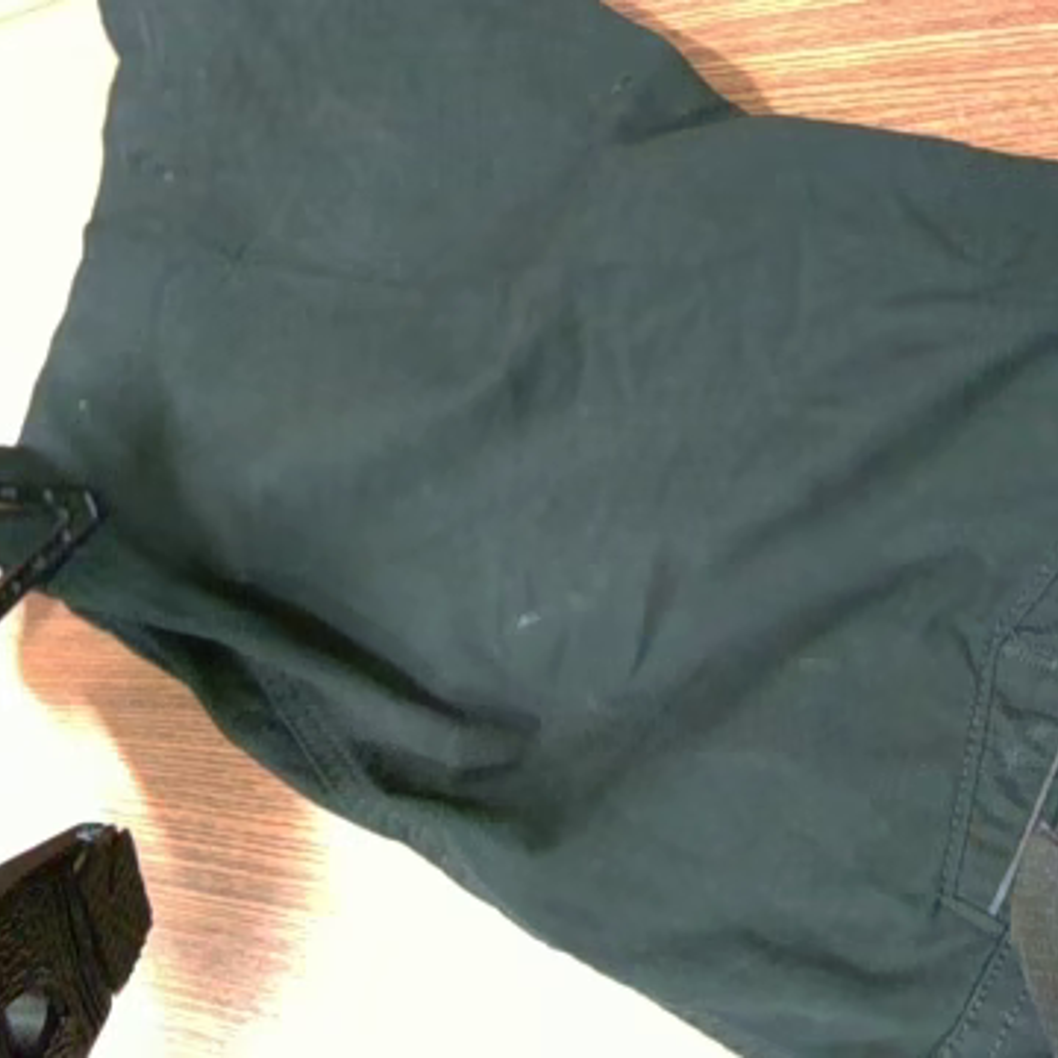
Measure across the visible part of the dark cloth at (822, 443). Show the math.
Actual span ≈ 25.2 cm
Edges: (641, 984), (924, 140)
Span in pixels = sqrt((924 - 641)^2 + (984 - 140)^2) = 890 px
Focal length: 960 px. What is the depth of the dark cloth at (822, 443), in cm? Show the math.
Depth = focal length * actual span / span in pixels = 960 * 25.2 / 890 = 27.2 cm
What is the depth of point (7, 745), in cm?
40.4
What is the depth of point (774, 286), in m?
0.269
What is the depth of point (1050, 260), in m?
0.237
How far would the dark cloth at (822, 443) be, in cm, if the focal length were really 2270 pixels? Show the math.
Depth = focal length * actual span / span in pixels = 2270 * 25.2 / 890 = 64.3 cm
